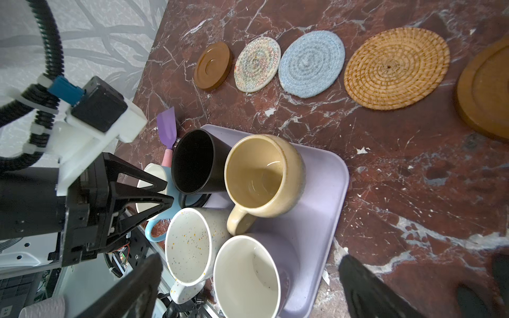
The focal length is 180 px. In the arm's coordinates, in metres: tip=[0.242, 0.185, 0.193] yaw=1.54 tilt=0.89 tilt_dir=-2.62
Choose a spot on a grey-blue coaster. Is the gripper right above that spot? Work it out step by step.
Grey-blue coaster: at (311, 62)
Going straight down, the gripper lands at: (317, 230)
Gap right in the picture ≈ 0.016 m (measured in the arm's xy plane; from this camera angle, the point appears left of the landing spot)
Gap up in the picture ≈ 0.243 m
Picture right, in the arm's axes = (cos(yaw), sin(yaw)) = (cos(1.54), sin(1.54)) = (0.031, 1.000)
Picture up, in the arm's axes = (-sin(yaw), cos(yaw)) = (-1.000, 0.031)
Move = gap right × picture right + gap up × picture up = 0.016 × (0.031, 1.000) + 0.243 × (-1.000, 0.031) = (-0.243, 0.024) m
Target = tip + move = (0.242, 0.185) + (-0.243, 0.024) = (-0.001, 0.209) m
Length of the move = √((-0.243)² + 0.024²) = 0.244 m
Lined up (within 0.02 m)? 0.244 ≥ 0.02, so no
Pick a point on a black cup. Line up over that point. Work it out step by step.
Black cup: at (200, 154)
Going straight down, the gripper lands at: (317, 230)
Gap right in the picture ≈ -0.163 m
Gap up in the picture ≈ 0.110 m
Picture right, in the arm's axes = (cos(yaw), sin(yaw)) = (cos(1.54), sin(1.54)) = (0.031, 1.000)
Picture up, in the arm's axes = (-sin(yaw), cos(yaw)) = (-1.000, 0.031)
Move = gap right × picture right + gap up × picture up = -0.163 × (0.031, 1.000) + 0.110 × (-1.000, 0.031) = (-0.115, -0.160) m
Target = tip + move = (0.242, 0.185) + (-0.115, -0.160) = (0.127, 0.025) m
Length of the move = √((-0.115)² + (-0.160)²) = 0.197 m
Already lined up (within 0.02 m)? 0.197 ≥ 0.02, so no
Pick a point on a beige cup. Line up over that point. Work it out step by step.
Beige cup: at (264, 168)
Going straight down, the gripper lands at: (317, 230)
Gap right in the picture ≈ -0.070 m
Gap up in the picture ≈ 0.085 m
Picture right, in the arm's axes = (cos(yaw), sin(yaw)) = (cos(1.54), sin(1.54)) = (0.031, 1.000)
Picture up, in the arm's axes = (-sin(yaw), cos(yaw)) = (-1.000, 0.031)
Move = gap right × picture right + gap up × picture up = -0.070 × (0.031, 1.000) + 0.085 × (-1.000, 0.031) = (-0.087, -0.067) m
Target = tip + move = (0.242, 0.185) + (-0.087, -0.067) = (0.155, 0.118) m
Length of the move = √((-0.087)² + (-0.067)²) = 0.110 m
Already lined up (within 0.02 m)? 0.110 ≥ 0.02, so no
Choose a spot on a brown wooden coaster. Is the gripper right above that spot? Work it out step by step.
Brown wooden coaster: at (396, 69)
Going straight down, the gripper lands at: (317, 230)
Gap right in the picture ≈ 0.115 m
Gap up in the picture ≈ 0.189 m
Picture right, in the arm's axes = (cos(yaw), sin(yaw)) = (cos(1.54), sin(1.54)) = (0.031, 1.000)
Picture up, in the arm's axes = (-sin(yaw), cos(yaw)) = (-1.000, 0.031)
Move = gap right × picture right + gap up × picture up = 0.115 × (0.031, 1.000) + 0.189 × (-1.000, 0.031) = (-0.185, 0.121) m
Target = tip + move = (0.242, 0.185) + (-0.185, 0.121) = (0.057, 0.306) m
Length of the move = √((-0.185)² + 0.121²) = 0.221 m
Lined up (within 0.02 m)? 0.221 ≥ 0.02, so no
